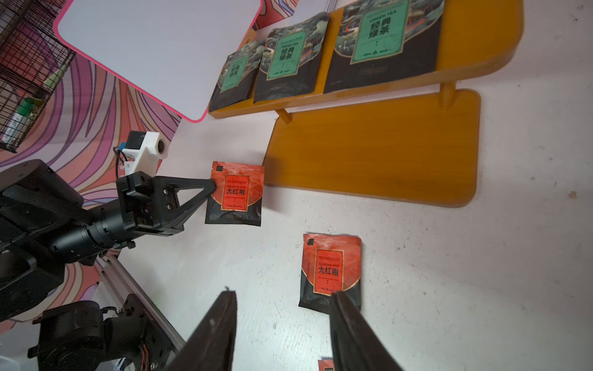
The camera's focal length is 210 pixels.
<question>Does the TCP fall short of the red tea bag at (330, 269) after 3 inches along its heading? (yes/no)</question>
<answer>Yes</answer>
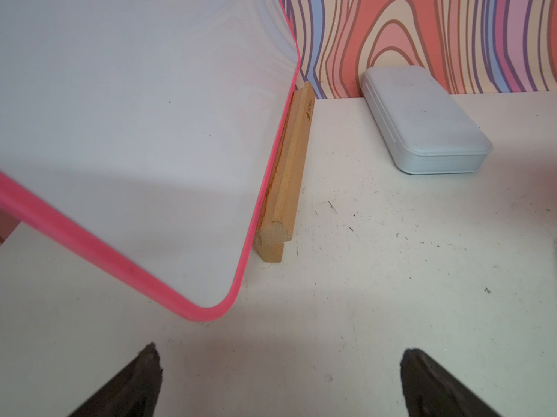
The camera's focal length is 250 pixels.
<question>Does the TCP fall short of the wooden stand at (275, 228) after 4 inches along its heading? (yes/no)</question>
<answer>No</answer>
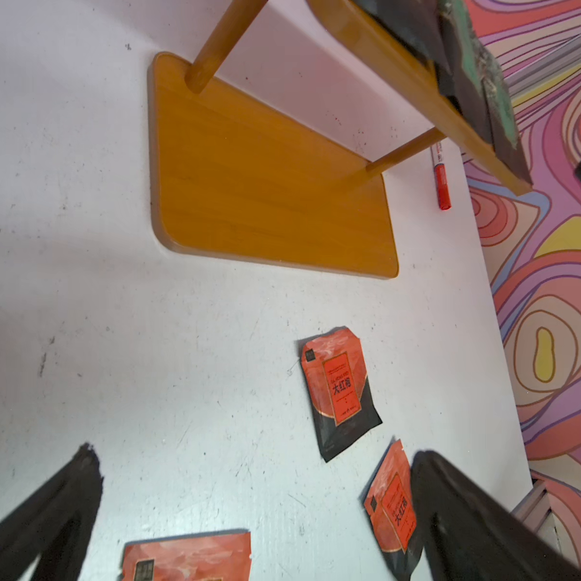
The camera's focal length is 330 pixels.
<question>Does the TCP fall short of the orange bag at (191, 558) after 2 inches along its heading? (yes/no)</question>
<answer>No</answer>
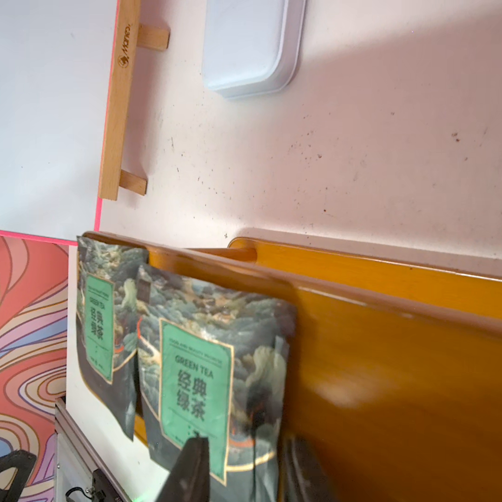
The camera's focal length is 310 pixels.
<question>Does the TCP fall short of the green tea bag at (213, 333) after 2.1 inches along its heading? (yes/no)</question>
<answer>No</answer>
